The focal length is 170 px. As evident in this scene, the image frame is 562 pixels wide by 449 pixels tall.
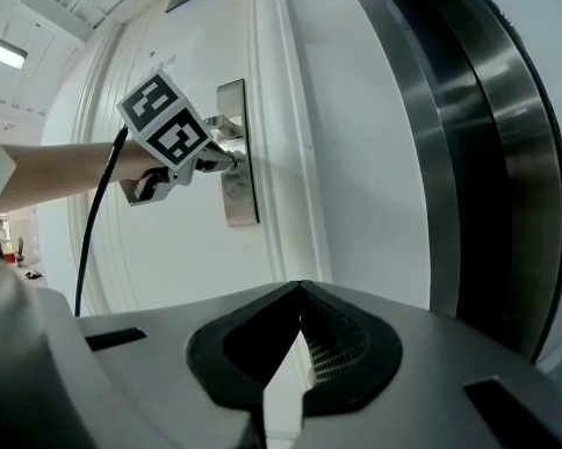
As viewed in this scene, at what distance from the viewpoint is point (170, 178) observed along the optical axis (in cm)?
18.8

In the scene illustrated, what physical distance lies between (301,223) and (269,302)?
0.200 meters

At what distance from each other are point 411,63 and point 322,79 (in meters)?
0.160

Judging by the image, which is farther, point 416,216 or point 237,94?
point 237,94

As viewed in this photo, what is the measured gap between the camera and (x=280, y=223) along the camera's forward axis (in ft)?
0.976

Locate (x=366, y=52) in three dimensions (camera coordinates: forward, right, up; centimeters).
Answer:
(21.9, 16.1, 33.0)

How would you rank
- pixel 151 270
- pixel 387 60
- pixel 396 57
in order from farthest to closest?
pixel 151 270 → pixel 387 60 → pixel 396 57

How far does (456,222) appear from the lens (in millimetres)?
171

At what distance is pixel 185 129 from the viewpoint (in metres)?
0.152

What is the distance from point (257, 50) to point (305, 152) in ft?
0.904

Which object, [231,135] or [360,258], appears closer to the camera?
[360,258]

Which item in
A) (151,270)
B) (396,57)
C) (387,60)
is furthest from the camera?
(151,270)

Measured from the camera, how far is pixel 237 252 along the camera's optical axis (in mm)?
365

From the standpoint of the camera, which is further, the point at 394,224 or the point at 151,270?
the point at 151,270

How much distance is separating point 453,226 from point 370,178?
0.146 m

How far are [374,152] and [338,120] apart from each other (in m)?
0.084

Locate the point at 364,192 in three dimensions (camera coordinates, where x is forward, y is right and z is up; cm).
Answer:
(26.3, 13.5, 5.1)

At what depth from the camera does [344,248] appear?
0.284 metres

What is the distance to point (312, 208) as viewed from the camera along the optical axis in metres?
0.261

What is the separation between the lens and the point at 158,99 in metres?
0.122

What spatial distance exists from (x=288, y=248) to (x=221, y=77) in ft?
1.398

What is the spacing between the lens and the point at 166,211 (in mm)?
406

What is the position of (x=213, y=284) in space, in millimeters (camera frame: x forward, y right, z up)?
(393, -156, -140)
